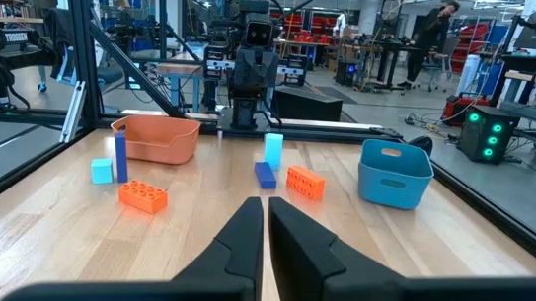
The estimated distance from the blue bin seen at (x=408, y=160) to the orange-red block seen at (x=142, y=195) is forty-five centimetres.
In this image, the depth of the small blue-purple block seen at (x=265, y=175) is roughly fifty-three centimetres.
To fit around the orange-red block seen at (x=142, y=195), the fingers should spread four centimetres.
Looking through the camera, the orange-red block seen at (x=142, y=195) is about forty-three centimetres away.
